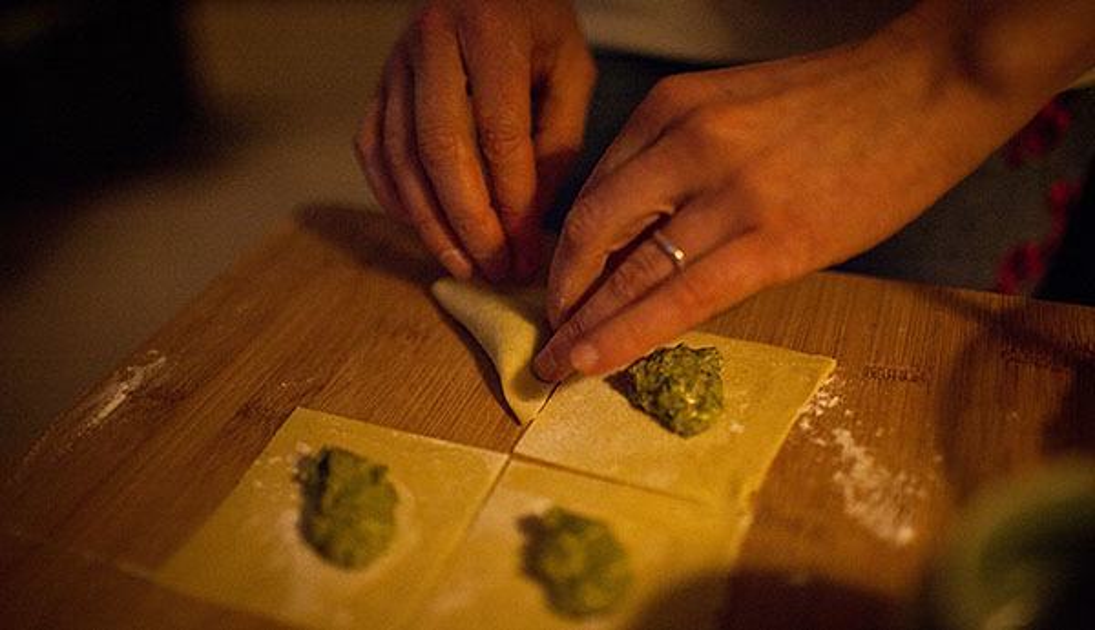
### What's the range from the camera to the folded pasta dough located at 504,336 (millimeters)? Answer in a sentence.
Seen from the camera, the folded pasta dough located at 504,336 lies at a depth of 353 millimeters.

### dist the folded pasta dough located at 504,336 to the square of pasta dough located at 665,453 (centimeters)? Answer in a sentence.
The Euclidean distance from the folded pasta dough located at 504,336 to the square of pasta dough located at 665,453 measures 5.9 centimeters.

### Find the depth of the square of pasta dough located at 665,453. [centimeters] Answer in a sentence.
From the lens, the square of pasta dough located at 665,453 is about 32.3 centimeters away.

